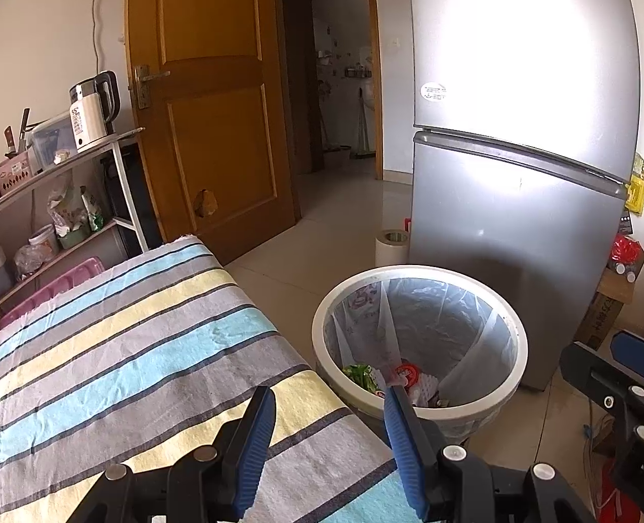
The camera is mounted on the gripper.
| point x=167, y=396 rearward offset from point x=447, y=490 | 149 mm |
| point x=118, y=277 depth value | 392 mm |
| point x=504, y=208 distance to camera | 561 mm |
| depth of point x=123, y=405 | 199 mm |
